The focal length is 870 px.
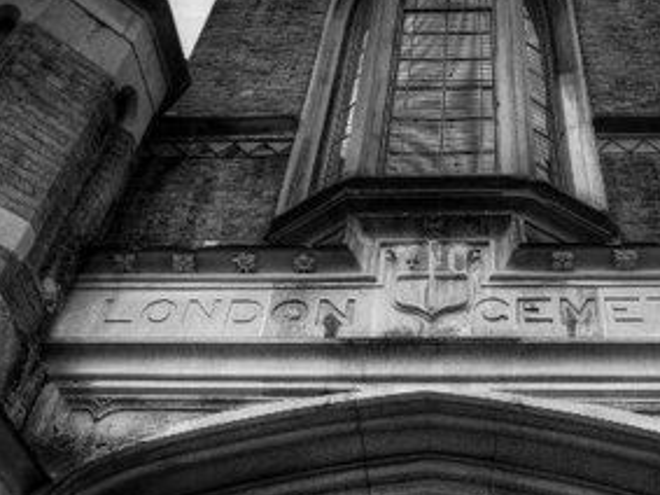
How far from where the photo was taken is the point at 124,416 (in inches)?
180

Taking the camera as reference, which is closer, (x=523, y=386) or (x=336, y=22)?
(x=523, y=386)

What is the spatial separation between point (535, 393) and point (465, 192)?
4.64ft

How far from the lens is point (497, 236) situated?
4.95m

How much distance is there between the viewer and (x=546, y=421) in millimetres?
4172

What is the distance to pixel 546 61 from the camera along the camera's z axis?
8073mm

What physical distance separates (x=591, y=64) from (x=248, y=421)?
5.23 metres

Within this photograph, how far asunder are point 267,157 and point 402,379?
10.4 ft

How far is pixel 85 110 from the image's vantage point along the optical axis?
5678 mm

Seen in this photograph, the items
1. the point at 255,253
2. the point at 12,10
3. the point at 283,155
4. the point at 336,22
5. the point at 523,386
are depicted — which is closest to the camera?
the point at 523,386

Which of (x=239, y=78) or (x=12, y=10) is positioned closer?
(x=12, y=10)

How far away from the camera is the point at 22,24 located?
5839mm

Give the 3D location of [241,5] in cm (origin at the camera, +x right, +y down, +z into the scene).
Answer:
(-92, -261, 978)

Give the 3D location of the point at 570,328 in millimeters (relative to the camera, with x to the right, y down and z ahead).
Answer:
(1256, 418, 4412)

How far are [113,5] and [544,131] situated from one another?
3.38 meters

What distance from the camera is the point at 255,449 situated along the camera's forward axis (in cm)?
445

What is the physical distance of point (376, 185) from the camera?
546 cm

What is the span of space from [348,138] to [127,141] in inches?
64.7

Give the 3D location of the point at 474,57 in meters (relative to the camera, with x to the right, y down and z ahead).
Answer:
(1.32, -1.71, 7.81)

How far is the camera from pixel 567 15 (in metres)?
8.47

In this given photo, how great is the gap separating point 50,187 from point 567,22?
5393mm

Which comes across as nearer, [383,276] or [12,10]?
[383,276]

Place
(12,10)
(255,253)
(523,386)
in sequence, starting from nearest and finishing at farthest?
1. (523,386)
2. (255,253)
3. (12,10)
